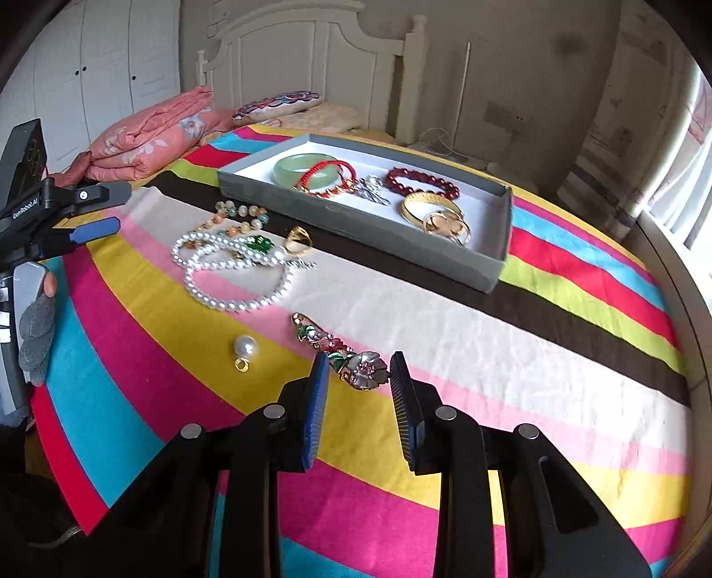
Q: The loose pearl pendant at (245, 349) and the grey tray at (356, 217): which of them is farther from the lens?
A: grey tray
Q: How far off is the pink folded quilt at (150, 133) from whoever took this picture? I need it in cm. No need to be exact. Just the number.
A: 69
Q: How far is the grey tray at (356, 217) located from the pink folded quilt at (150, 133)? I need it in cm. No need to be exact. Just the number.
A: 109
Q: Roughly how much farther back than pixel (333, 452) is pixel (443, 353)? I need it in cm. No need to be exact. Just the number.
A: 4
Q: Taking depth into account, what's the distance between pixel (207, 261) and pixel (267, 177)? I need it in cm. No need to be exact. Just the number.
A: 15
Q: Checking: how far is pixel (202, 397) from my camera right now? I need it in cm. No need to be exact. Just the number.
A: 12
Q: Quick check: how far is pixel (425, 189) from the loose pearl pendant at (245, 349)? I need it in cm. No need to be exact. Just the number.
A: 27
